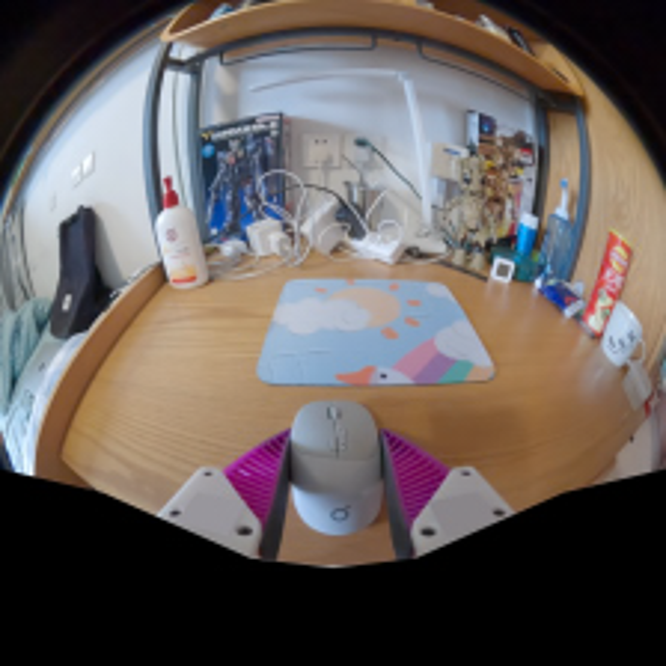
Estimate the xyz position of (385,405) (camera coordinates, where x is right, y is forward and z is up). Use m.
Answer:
(0.046, 0.226, -0.067)

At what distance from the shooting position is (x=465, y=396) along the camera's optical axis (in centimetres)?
22.9

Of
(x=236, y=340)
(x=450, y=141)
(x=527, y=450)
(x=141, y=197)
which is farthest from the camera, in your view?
(x=141, y=197)

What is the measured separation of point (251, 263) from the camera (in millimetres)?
478

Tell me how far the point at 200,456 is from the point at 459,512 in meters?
0.196

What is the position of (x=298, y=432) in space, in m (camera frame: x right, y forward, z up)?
(-0.019, 0.138, -0.056)

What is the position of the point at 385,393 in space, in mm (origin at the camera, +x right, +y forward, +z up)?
(48, 237, -58)

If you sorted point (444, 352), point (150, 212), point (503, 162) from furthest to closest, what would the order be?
point (503, 162)
point (150, 212)
point (444, 352)

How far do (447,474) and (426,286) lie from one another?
35.0cm

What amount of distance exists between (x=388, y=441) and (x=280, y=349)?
0.178 metres

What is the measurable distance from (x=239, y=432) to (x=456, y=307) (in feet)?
1.069

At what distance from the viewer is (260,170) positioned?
0.457 m

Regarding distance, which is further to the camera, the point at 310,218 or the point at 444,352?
the point at 310,218

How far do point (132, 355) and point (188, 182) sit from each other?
480 millimetres

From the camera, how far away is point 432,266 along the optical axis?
0.474 m

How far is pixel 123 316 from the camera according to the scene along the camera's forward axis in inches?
12.82

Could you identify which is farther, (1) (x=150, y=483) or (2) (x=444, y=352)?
(2) (x=444, y=352)

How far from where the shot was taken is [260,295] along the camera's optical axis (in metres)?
0.378

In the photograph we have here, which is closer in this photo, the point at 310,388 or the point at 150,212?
the point at 310,388

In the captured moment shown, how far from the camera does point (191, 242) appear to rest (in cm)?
36.4

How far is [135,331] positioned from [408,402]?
0.395 metres

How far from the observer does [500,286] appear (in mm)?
422

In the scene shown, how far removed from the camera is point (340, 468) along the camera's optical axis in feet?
0.396
